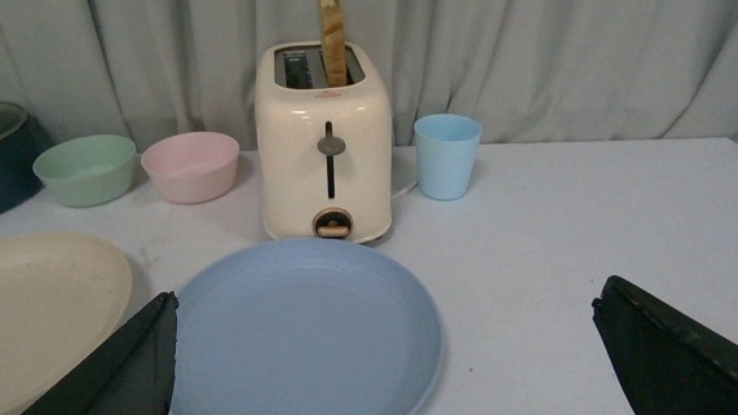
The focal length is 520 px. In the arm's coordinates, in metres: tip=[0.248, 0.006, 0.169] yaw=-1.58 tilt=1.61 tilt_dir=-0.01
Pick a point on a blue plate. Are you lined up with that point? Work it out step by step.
Blue plate: pixel (305, 345)
Where the gripper would land if lowered vertically: below the image
Offset right in the image ≈ -0.032 m
Offset up in the image ≈ 0.232 m
Image right, in the arm's axes = (cos(yaw), sin(yaw)) = (cos(-1.58), sin(-1.58)) = (-0.009, -1.000)
Image up, in the arm's axes = (-sin(yaw), cos(yaw)) = (1.000, -0.009)
Move = offset right · image right + offset up · image up = -0.032 · (-0.009, -1.000) + 0.232 · (1.000, -0.009) = (0.232, 0.030) m
New position = tip + move = (0.248, 0.006) + (0.232, 0.030) = (0.480, 0.036) m
Length of the move = √(0.232² + 0.030²) = 0.234 m
Lined up (within 0.02 m)? 0.234 ≥ 0.02, so no
